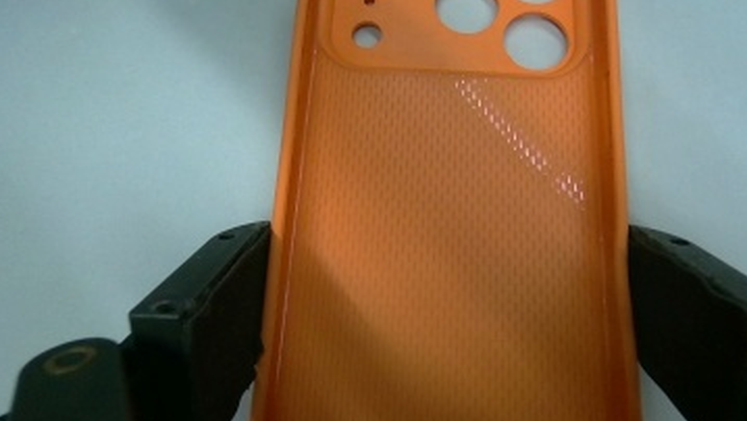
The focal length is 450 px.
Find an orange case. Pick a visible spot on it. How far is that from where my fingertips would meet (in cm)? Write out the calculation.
Where the fingertips would meet: pixel (434, 241), depth ≈ 11.2 cm
Orange case: pixel (450, 357), depth ≈ 8.4 cm
Ahead = object depth - fingertip depth = 8.4 - 11.2 = -2.8 cm
Right of the fingertips ≈ 0.1 cm
Down from the fingertips ≈ 2.0 cm
Straight-line distance = √(ahead² + right² + down²) = √((-2.8)² + 0.1² + 2.0²) = 3.4 cm
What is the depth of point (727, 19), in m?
0.120
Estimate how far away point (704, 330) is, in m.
0.065
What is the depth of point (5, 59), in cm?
11.9
